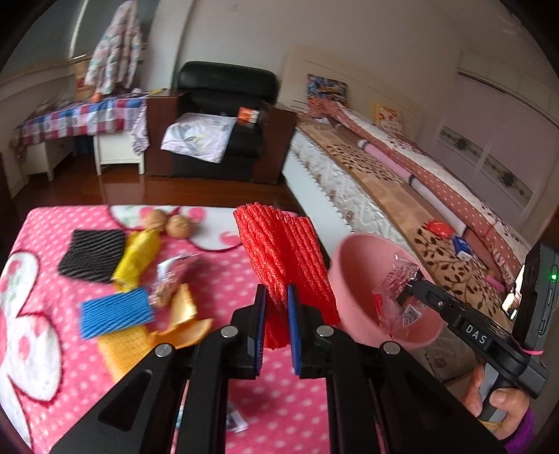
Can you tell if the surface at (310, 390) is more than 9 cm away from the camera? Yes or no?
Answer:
yes
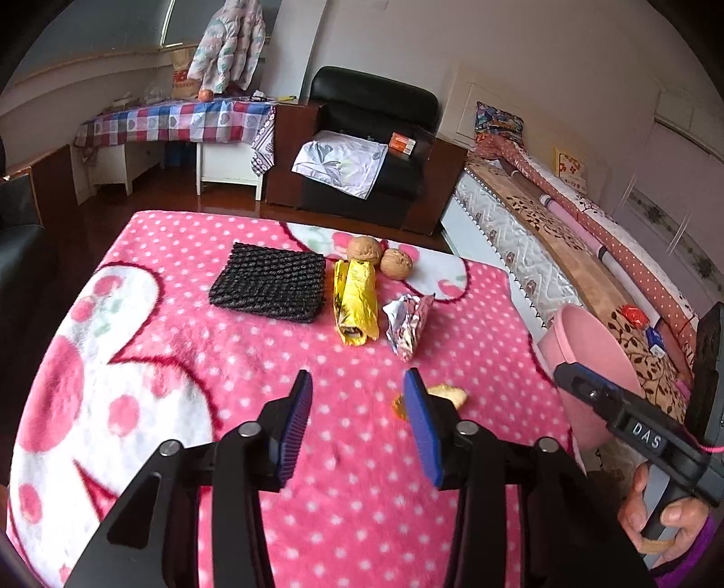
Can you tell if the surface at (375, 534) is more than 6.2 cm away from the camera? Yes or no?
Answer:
yes
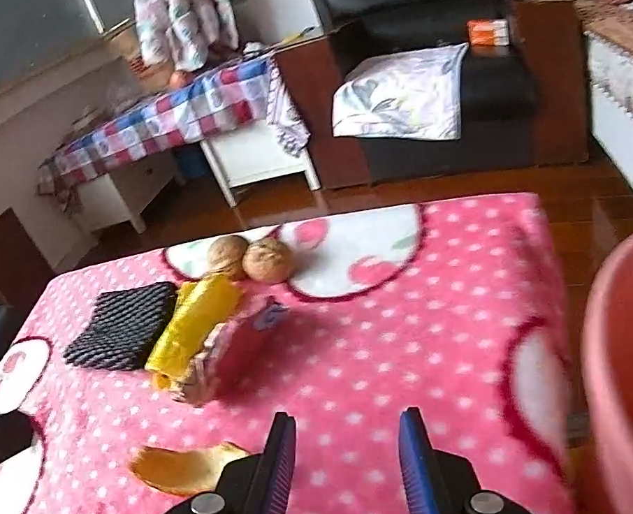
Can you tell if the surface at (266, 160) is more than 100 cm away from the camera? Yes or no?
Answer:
yes
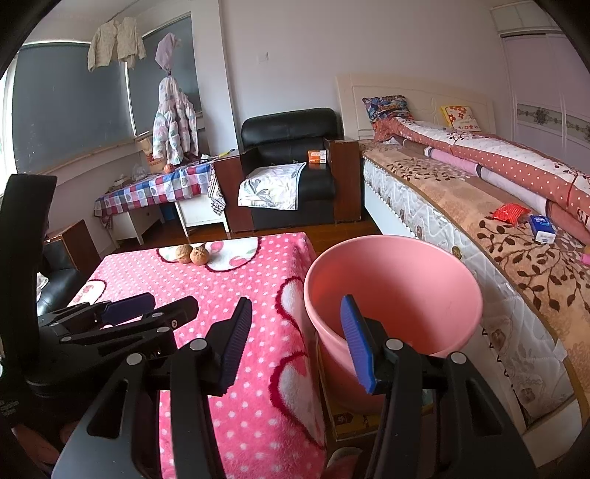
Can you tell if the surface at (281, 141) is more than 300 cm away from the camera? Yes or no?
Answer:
no
